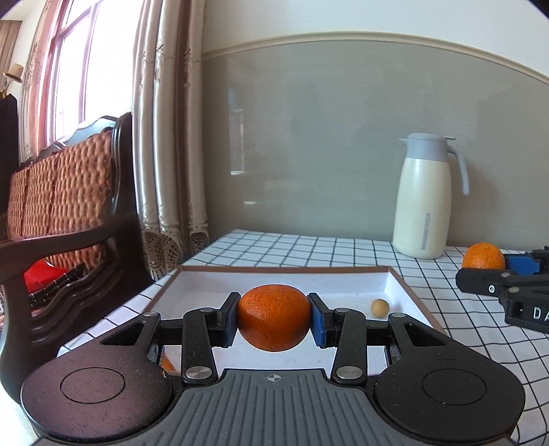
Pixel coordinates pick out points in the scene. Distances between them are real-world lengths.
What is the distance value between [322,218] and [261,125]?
1.005 feet

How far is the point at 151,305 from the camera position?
0.934 ft

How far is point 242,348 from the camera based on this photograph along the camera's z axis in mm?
274

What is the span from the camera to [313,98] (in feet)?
1.970

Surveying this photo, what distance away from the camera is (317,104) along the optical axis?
0.603m

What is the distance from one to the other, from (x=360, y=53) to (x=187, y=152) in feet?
1.785

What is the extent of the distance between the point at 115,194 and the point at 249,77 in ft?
1.748

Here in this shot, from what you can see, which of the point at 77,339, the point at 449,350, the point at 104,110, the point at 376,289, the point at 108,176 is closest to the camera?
the point at 449,350

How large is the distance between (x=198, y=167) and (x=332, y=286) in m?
0.495

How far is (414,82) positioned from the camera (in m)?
0.504

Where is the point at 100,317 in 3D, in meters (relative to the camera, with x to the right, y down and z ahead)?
(-0.503, 0.235, 0.593)

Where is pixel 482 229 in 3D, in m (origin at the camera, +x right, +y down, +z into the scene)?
(0.584, -0.022, 0.543)

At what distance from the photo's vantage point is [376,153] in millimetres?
592

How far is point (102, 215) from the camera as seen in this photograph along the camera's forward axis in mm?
663

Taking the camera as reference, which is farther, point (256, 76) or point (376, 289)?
point (256, 76)

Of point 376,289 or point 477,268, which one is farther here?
point 376,289

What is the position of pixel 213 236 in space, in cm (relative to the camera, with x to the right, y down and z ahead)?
(-19.0, 0.0, 79.4)

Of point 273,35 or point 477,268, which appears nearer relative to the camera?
point 477,268

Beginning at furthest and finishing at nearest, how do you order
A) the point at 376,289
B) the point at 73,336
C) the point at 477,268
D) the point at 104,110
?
the point at 104,110, the point at 73,336, the point at 376,289, the point at 477,268

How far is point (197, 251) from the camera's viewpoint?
0.721 meters

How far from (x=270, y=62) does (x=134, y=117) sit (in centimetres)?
41.7

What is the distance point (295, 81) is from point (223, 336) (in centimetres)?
68.2

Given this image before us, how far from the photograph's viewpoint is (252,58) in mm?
609
